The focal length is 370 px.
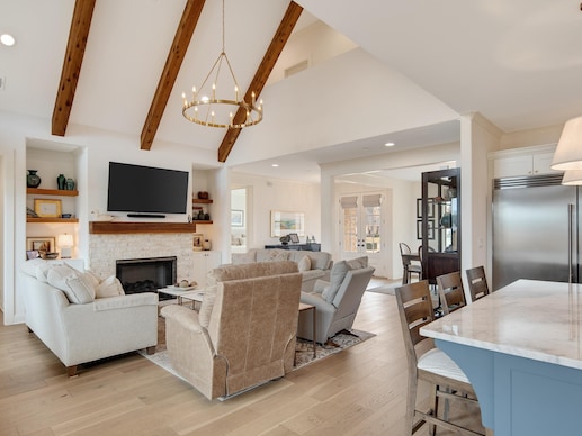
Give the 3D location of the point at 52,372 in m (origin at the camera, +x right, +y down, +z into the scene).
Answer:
(-2.21, 1.44, 3.43)

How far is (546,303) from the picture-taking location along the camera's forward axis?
2001 millimetres

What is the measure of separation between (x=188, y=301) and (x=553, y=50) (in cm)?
570

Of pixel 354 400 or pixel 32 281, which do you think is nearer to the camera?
pixel 354 400

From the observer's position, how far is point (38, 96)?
17.5ft

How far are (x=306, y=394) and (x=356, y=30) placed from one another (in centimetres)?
279

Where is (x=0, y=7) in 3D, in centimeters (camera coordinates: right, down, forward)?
(-339, -247, 437)

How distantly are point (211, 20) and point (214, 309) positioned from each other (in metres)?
4.74

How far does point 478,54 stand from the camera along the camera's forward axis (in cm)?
281

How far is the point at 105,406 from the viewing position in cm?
279

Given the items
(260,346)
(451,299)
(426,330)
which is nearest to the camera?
(426,330)

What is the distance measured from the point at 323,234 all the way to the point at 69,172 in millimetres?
4896

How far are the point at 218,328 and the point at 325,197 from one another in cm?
538

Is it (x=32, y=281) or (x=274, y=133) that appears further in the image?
(x=274, y=133)

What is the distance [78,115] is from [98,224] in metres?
1.74

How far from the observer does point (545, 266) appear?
3.91 m

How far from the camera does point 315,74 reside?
20.4ft

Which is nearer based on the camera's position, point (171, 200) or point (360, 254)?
point (171, 200)

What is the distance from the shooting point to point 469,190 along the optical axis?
13.5 ft

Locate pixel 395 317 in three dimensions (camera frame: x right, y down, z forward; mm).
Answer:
(1546, 1471, 5356)

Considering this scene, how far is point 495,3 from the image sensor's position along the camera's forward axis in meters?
2.19

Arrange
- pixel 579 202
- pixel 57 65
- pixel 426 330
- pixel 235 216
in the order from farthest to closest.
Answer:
pixel 235 216, pixel 57 65, pixel 579 202, pixel 426 330

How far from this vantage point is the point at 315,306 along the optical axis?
4.03m
